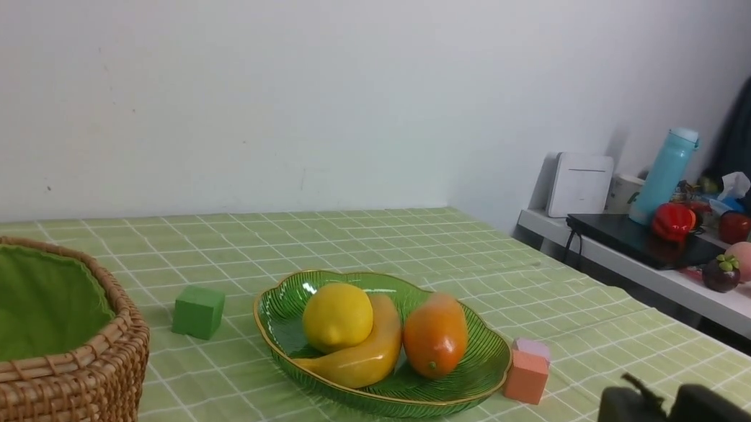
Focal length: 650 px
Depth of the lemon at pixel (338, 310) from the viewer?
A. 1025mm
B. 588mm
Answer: B. 588mm
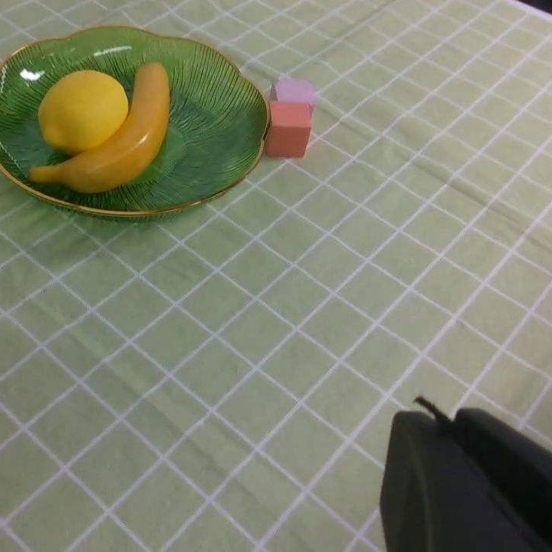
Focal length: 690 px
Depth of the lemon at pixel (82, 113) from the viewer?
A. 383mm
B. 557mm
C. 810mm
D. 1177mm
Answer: B. 557mm
